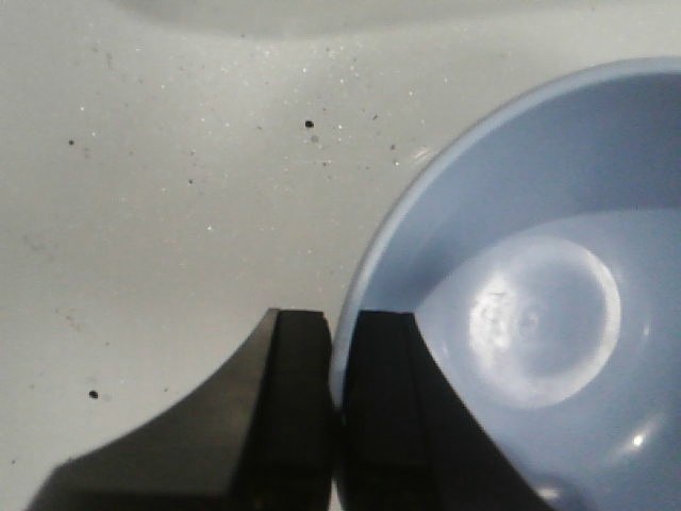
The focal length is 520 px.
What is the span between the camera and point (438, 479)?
68 mm

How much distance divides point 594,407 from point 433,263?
7.1 cm

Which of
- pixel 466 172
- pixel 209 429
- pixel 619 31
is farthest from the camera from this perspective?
pixel 619 31

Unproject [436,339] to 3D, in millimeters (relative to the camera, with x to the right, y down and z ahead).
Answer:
(30, 33, 164)

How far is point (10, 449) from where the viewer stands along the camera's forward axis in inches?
6.95

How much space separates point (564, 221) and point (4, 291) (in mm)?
178

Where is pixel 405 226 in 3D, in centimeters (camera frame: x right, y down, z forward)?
(1.6, -0.1, 13.0)

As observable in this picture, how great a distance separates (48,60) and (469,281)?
0.148 meters

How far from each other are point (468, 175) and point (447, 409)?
62mm

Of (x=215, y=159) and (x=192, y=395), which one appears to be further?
(x=215, y=159)

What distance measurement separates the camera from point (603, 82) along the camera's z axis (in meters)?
0.105

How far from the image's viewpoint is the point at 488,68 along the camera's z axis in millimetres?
159

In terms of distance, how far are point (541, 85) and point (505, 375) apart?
90mm

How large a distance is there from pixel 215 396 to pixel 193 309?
0.095 metres

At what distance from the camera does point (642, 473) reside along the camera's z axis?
159 millimetres

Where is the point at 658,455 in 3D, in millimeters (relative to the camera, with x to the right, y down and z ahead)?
(96, 68, 159)

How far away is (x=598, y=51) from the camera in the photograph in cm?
15.7

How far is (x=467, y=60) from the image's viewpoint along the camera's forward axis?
159 millimetres

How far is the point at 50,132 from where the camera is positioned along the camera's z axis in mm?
166

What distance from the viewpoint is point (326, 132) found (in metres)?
0.163

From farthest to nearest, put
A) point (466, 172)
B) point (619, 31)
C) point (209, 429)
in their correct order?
point (619, 31) → point (466, 172) → point (209, 429)

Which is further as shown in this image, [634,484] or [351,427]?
[634,484]

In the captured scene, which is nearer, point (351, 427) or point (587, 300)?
point (351, 427)
